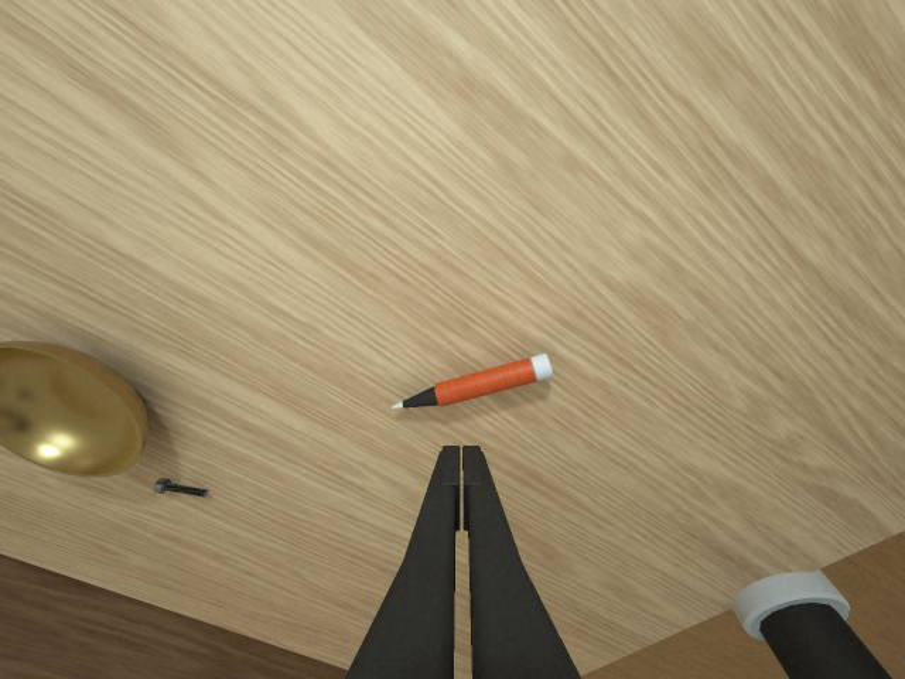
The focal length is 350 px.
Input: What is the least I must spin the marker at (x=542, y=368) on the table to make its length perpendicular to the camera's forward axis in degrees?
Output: 19
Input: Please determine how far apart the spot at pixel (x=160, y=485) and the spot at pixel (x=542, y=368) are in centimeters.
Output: 30.8
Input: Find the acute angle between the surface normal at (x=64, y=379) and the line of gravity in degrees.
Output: 0
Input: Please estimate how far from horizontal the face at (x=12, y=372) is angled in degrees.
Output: 42
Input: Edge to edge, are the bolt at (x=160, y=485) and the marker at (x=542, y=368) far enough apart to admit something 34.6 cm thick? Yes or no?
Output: no
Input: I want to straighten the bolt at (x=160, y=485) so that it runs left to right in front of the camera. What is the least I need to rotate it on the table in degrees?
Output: 14
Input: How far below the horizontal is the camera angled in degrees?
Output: 62
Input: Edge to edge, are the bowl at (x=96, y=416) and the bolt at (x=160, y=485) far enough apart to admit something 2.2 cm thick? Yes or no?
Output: yes
